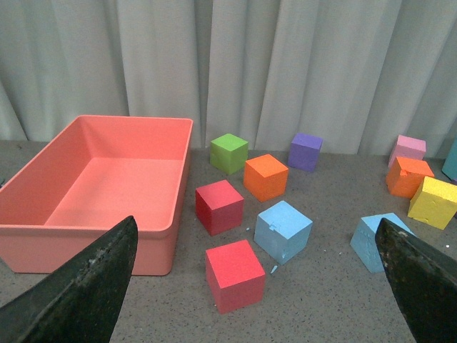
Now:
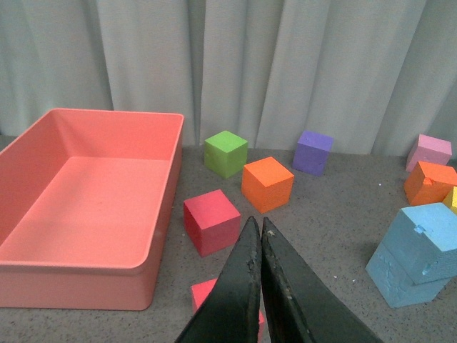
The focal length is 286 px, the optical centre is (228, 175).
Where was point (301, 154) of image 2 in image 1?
[295, 153]
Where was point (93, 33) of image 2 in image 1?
[114, 51]
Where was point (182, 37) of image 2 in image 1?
[191, 53]
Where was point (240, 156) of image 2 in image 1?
[242, 154]
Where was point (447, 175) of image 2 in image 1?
[420, 167]
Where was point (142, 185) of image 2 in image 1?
[157, 180]
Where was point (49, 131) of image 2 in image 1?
[76, 134]
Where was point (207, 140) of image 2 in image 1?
[213, 141]
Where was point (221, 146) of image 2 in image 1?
[225, 146]
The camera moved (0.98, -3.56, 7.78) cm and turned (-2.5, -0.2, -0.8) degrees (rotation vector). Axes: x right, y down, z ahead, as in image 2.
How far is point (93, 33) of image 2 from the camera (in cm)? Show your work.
In image 1: (114, 51)
Lens distortion: small
With the camera's turn undone = (114, 51) rotated by (2.5, 0.2, 0.8) degrees = (115, 34)
Parallax in x = 115 - 93 = 22 px
Pixels from centre = 115 - 228 = -113 px
Depth = (focal length · move right - pixels from centre · move ahead) / parallax = (286 · 0.98 - (-113) · 7.78) / 22 = (280.28 - (-879.14)) / 22 = 1159.42 / 22 = 52.7 cm
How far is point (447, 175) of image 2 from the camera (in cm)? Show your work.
In image 1: (420, 167)
Lens distortion: small
With the camera's turn undone = (420, 167) rotated by (2.5, 0.2, 0.8) degrees = (422, 157)
Parallax in x = 422 - 447 = -25 px
Pixels from centre = 422 - 228 = 194 px
Depth = (focal length · move right - pixels from centre · move ahead) / parallax = (286 · 0.98 - 194 · 7.78) / (-25) = (280.28 - 1509.32) / (-25) = -1229.04 / (-25) = 49.2 cm
